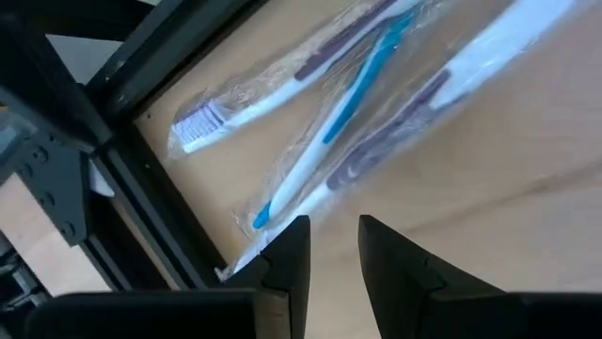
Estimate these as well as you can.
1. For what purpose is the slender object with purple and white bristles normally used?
Cleaning teeth
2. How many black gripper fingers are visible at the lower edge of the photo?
Two black gripper fingers are visible.
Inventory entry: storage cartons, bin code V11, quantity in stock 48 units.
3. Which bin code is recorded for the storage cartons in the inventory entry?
The recorded bin code is V11.
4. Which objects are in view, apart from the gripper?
Wrapped toothbrushes and a black frame
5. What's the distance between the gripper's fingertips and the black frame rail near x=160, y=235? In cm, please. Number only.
10.5
